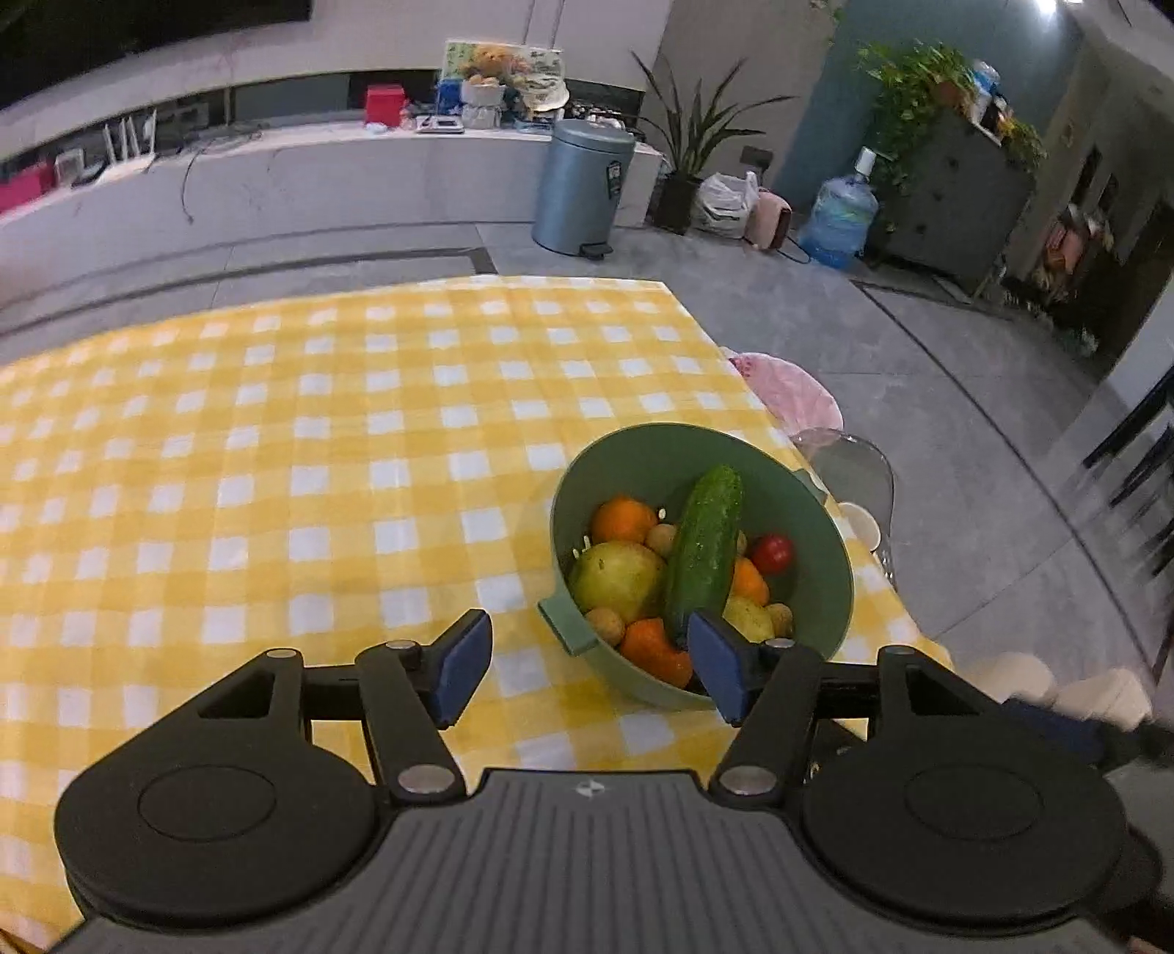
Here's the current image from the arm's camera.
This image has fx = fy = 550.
Between the green bowl at (654, 465) and the cucumber at (698, 574), the one that lies farther from the camera is the green bowl.
From the image, the width of the cucumber at (698, 574) is estimated at 3.4 centimetres.
